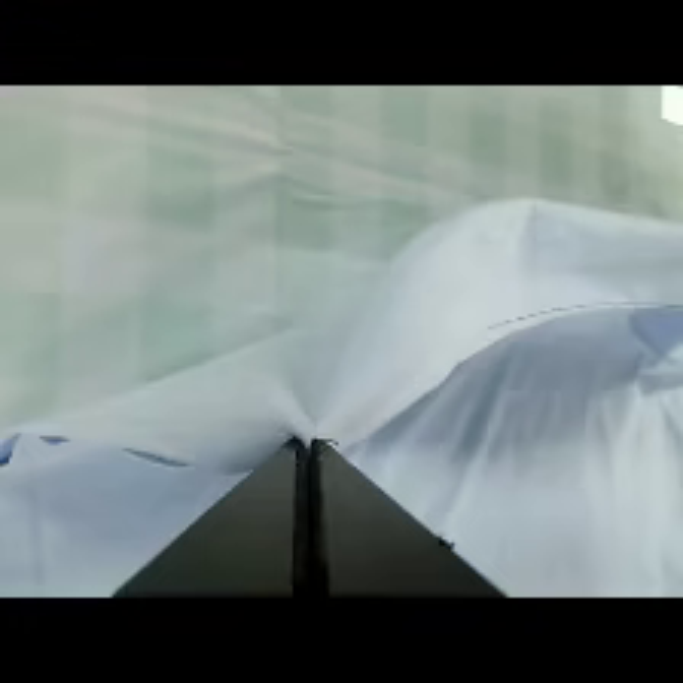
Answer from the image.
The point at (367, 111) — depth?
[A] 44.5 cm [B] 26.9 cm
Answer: A
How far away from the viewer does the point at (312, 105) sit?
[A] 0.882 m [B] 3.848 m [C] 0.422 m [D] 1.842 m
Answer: C
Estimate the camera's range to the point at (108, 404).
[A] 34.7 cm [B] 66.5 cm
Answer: A
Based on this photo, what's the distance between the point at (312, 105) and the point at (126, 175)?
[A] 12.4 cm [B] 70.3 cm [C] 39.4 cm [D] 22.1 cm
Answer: A
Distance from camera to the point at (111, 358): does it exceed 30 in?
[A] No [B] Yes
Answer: A
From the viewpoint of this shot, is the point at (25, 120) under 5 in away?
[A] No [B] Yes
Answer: A
